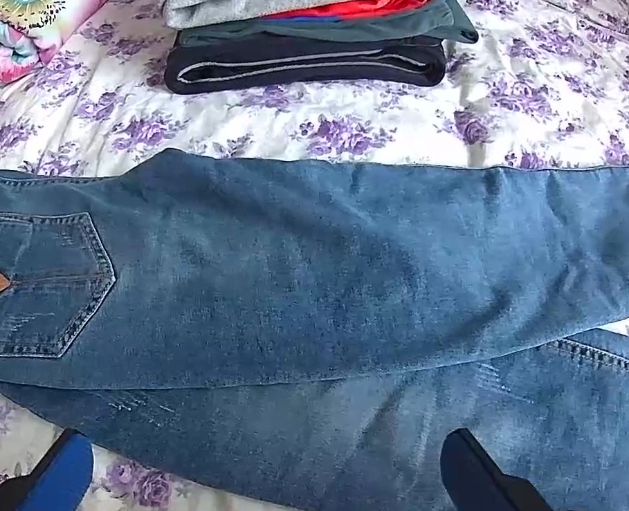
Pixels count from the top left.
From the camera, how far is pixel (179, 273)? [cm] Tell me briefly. That's 24.0 cm.
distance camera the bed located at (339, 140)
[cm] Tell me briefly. It's 30.6 cm away.
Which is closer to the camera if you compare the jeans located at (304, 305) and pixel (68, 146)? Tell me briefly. That would be the jeans located at (304, 305).
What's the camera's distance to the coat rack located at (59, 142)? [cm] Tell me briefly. No coat rack in view, so I can't say.
